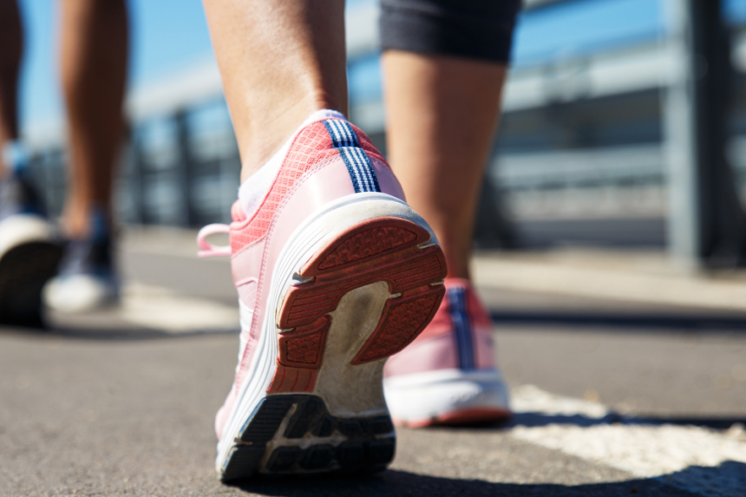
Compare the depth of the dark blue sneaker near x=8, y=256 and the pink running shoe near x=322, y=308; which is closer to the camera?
The pink running shoe
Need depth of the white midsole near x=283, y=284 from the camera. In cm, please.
~65cm
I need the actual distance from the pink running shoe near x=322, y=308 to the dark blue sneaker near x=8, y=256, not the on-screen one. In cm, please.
~63cm
